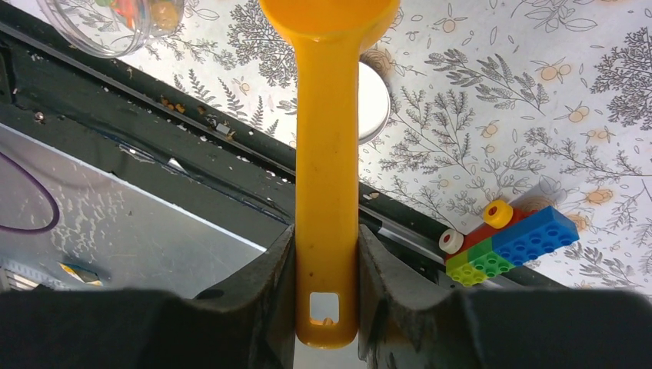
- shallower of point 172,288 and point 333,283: Point 333,283
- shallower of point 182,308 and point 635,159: Point 182,308
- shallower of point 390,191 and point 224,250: Point 390,191
